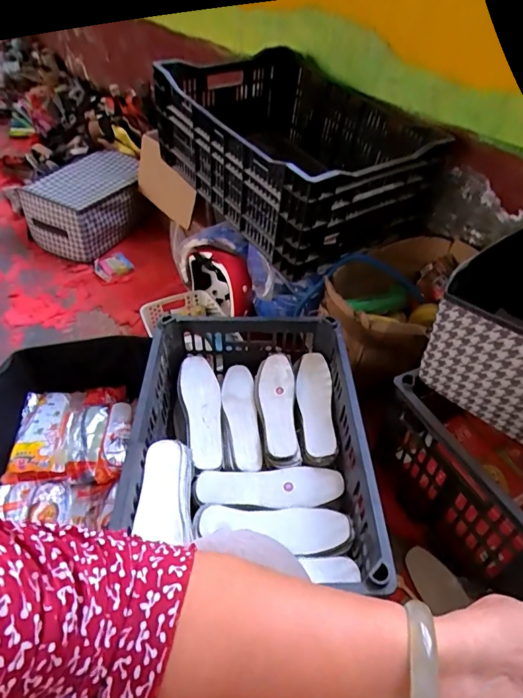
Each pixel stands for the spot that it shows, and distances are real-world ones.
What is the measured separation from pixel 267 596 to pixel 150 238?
1382 mm

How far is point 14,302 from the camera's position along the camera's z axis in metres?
1.318

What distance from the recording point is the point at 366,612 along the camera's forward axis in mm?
254

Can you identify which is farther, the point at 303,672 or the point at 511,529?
the point at 511,529

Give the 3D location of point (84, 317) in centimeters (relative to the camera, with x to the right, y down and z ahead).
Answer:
(-50.1, -9.0, 125.3)

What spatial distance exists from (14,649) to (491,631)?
24.7 cm

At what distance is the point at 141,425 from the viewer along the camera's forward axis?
2.161 feet

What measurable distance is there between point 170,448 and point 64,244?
1085 millimetres

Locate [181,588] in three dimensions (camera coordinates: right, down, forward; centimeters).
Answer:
(-4.7, 14.0, 25.9)

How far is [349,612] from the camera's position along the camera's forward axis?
0.829 feet

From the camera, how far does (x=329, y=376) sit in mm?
843

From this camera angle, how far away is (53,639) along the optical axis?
0.211 metres

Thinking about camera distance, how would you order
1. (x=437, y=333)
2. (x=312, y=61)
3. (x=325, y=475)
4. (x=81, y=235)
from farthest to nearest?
(x=81, y=235) > (x=312, y=61) > (x=325, y=475) > (x=437, y=333)

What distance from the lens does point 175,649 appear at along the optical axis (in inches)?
9.35

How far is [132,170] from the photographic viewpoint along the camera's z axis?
1.533 m

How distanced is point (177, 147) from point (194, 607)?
3.802 feet

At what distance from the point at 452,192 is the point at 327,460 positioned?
696 millimetres

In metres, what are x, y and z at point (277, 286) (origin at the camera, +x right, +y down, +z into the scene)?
(0.038, -0.148, 1.054)

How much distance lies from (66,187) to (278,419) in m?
1.119

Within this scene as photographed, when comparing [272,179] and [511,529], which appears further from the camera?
[272,179]

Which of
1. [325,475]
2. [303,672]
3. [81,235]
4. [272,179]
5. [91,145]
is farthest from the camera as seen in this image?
[91,145]

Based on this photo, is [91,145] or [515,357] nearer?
[515,357]

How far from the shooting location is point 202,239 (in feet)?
3.781
